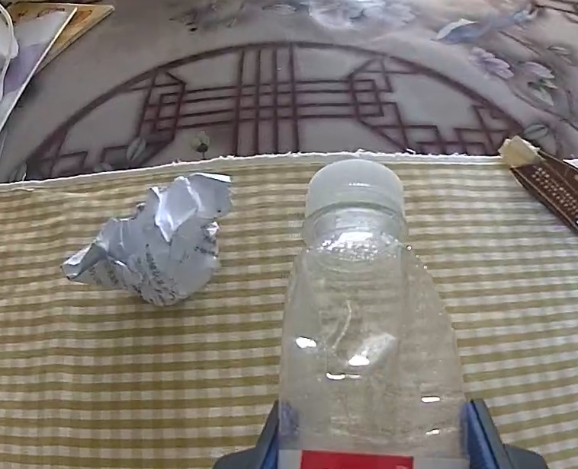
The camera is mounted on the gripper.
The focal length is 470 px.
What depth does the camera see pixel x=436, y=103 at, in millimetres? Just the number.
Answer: 350
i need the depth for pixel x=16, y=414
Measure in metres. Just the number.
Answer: 0.215
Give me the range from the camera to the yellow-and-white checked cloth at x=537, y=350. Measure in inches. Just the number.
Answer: 8.8
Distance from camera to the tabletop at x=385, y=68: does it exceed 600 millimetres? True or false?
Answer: false
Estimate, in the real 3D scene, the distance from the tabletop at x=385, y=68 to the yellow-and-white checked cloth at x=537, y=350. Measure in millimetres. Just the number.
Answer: 265
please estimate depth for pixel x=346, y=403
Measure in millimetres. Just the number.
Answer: 95
